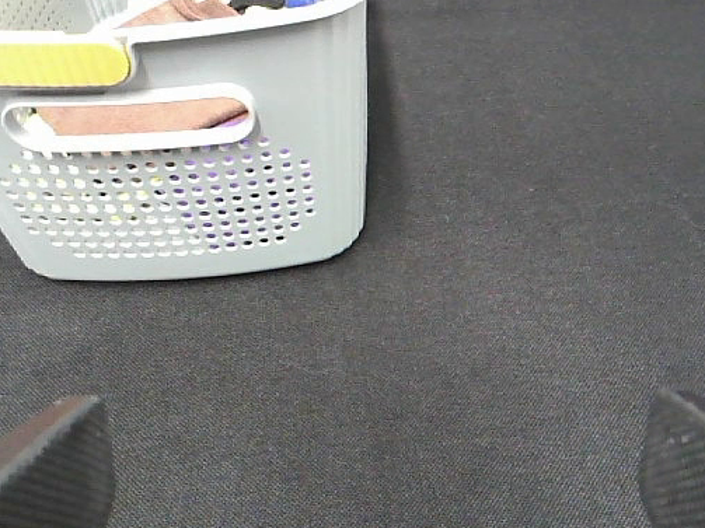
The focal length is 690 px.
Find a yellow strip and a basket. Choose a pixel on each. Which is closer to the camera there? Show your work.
Yellow strip: pixel (23, 58), depth ≈ 29.4 cm
Basket: pixel (198, 164), depth ≈ 35.7 cm
Compare the depths: 29.4 < 35.7
Closer: yellow strip
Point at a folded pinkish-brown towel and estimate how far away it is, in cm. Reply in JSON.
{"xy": [140, 115], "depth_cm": 33.9}
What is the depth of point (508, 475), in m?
0.36
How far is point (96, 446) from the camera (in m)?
0.10
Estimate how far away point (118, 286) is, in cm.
44.0
